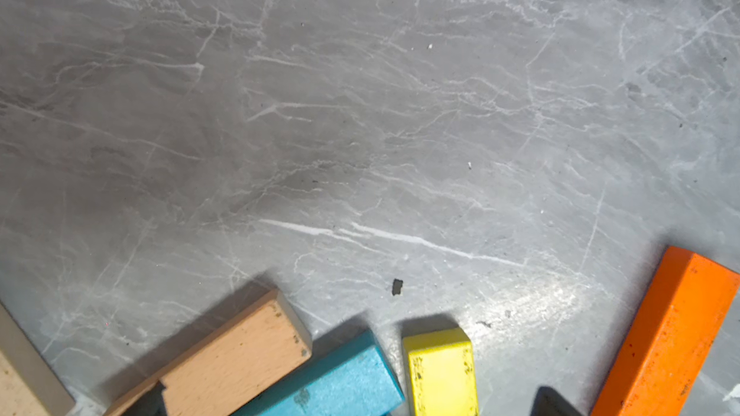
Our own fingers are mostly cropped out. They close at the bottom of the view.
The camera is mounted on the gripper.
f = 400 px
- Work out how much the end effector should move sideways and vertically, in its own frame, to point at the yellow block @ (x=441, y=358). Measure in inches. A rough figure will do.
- Shift 2in to the right and 2in down.
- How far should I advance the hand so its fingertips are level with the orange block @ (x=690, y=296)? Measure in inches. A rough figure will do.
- Close to 3in.
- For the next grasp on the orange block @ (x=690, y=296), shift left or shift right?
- Pretty sure it's right.
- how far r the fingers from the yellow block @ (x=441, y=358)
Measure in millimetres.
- Estimated at 89mm.
